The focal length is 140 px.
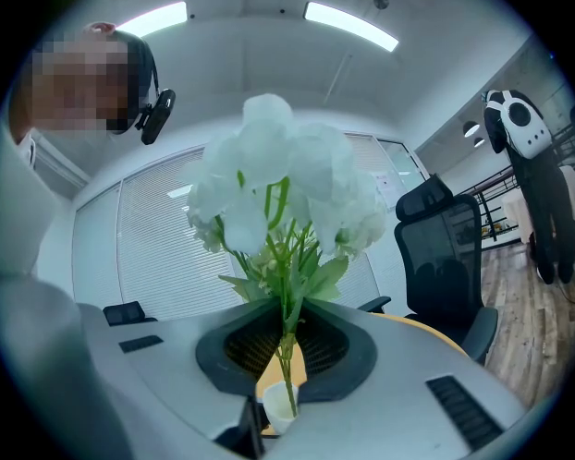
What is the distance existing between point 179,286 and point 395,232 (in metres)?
1.548

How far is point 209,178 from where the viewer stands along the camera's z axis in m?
0.083

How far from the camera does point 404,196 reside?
0.683 metres

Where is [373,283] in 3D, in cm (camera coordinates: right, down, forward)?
(79.0, 49.0, 111.9)

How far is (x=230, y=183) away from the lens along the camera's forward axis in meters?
0.082

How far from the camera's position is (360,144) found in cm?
160.4

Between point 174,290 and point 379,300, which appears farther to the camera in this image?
point 174,290

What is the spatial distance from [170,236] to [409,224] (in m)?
1.672

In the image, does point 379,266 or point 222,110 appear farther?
point 222,110

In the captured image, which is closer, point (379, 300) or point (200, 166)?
point (200, 166)

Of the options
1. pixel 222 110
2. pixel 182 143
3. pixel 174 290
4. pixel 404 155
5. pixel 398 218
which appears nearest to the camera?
pixel 398 218

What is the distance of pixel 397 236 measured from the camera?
762 mm

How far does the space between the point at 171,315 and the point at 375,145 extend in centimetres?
302.5

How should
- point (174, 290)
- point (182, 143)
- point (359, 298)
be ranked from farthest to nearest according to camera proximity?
point (182, 143) > point (359, 298) > point (174, 290)

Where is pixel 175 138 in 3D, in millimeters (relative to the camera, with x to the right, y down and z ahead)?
(-1307, -1063, 1180)

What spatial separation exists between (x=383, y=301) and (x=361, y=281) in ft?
1.532

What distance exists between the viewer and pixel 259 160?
77mm

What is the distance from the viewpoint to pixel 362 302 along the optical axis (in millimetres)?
1060

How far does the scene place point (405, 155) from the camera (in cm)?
189.8

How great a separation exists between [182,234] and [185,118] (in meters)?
1.594

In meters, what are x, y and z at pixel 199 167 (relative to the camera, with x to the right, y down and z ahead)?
(-0.063, -0.044, 0.085)

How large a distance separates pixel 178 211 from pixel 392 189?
7.419 ft

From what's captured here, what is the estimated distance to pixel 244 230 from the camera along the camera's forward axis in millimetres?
87
